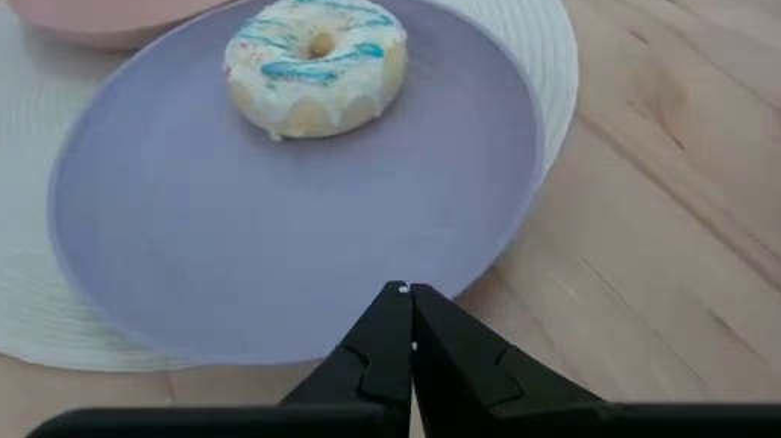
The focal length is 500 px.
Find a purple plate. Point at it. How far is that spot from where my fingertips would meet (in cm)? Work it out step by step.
Where the fingertips would meet: at (408, 301), depth ≈ 10.9 cm
Purple plate: at (235, 235), depth ≈ 19.5 cm
Ahead = object depth − fingertip depth = 19.5 − 10.9 = 8.6 cm
Right of the fingertips ≈ -6.0 cm
Down from the fingertips ≈ -1.1 cm
Straight-line distance = √(ahead² + right² + down²) = √(8.6² + (-6.0)² + (-1.1)²) = 10.5 cm
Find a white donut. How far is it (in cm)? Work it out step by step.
Location: (320, 94)
Opposite edges: (225, 66), (406, 60)
Apparent size = √((406 − 225)² + (66 − 60)²) = 181 px
Actual size ≈ 7.8 cm
Distance from the camera = focal length × actual size ÷ apparent size = 500 × 7.8 ÷ 181 = 21.5 cm
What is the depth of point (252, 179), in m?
0.21
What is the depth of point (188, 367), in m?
0.17
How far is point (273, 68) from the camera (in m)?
0.20
